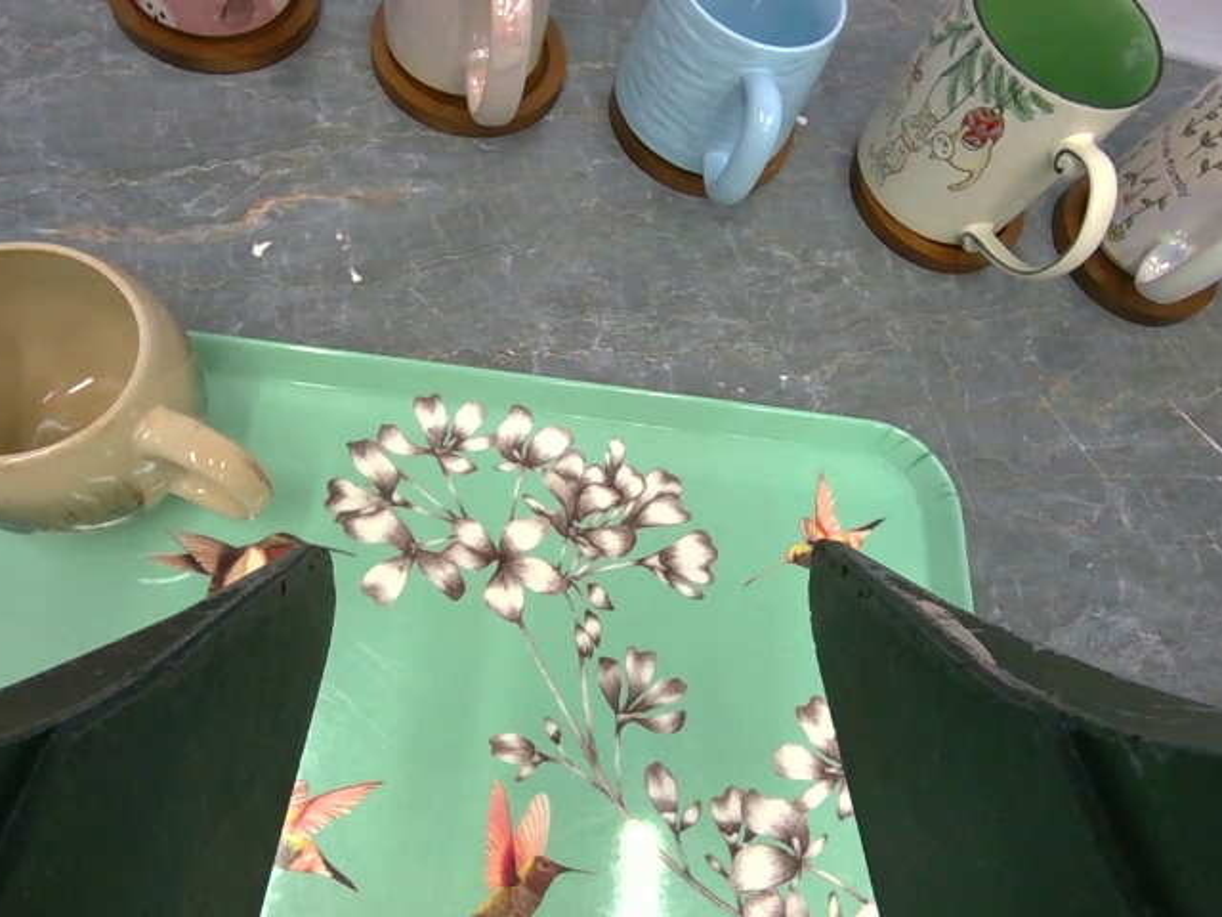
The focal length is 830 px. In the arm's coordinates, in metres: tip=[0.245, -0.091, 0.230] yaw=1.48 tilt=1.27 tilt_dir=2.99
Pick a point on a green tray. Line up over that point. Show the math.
Green tray: pixel (438, 698)
Going straight down, the gripper lands at: (471, 696)
Offset right in the image ≈ -0.014 m
Offset up in the image ≈ -0.001 m
Image right, in the arm's axes = (cos(yaw), sin(yaw)) = (cos(1.48), sin(1.48)) = (0.091, 0.996)
Image up, in the arm's axes = (-sin(yaw), cos(yaw)) = (-0.996, 0.091)
Move = offset right × image right + offset up × image up = -0.014 × (0.091, 0.996) + (-0.001) × (-0.996, 0.091) = (0.000, -0.014) m
New position = tip + move = (0.245, -0.091) + (0.000, -0.014) = (0.245, -0.105) m
Length of the move = √(0.000² + (-0.014)²) = 0.014 m
Lined up already (within 0.02 m)? 0.014 < 0.02, so yes
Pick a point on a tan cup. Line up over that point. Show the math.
Tan cup: pixel (27, 373)
Going straight down, the gripper lands at: (471, 696)
Offset right in the image ≈ -0.187 m
Offset up in the image ≈ 0.121 m
Image right, in the arm's axes = (cos(yaw), sin(yaw)) = (cos(1.48), sin(1.48)) = (0.091, 0.996)
Image up, in the arm's axes = (-sin(yaw), cos(yaw)) = (-0.996, 0.091)
Move = offset right × image right + offset up × image up = -0.187 × (0.091, 0.996) + 0.121 × (-0.996, 0.091) = (-0.138, -0.175) m
New position = tip + move = (0.245, -0.091) + (-0.138, -0.175) = (0.107, -0.266) m
Length of the move = √((-0.138)² + (-0.175)²) = 0.223 m
Lined up already (within 0.02 m)? 0.223 ≥ 0.02, so no
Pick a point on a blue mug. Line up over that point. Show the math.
Blue mug: pixel (724, 58)
Going straight down, the gripper lands at: (471, 696)
Offset right in the image ≈ 0.099 m
Offset up in the image ≈ 0.279 m
Image right, in the arm's axes = (cos(yaw), sin(yaw)) = (cos(1.48), sin(1.48)) = (0.091, 0.996)
Image up, in the arm's axes = (-sin(yaw), cos(yaw)) = (-0.996, 0.091)
Move = offset right × image right + offset up × image up = 0.099 × (0.091, 0.996) + 0.279 × (-0.996, 0.091) = (-0.269, 0.124) m
New position = tip + move = (0.245, -0.091) + (-0.269, 0.124) = (-0.024, 0.033) m
Length of the move = √((-0.269)² + 0.124²) = 0.296 m
Lined up already (within 0.02 m)? 0.296 ≥ 0.02, so no
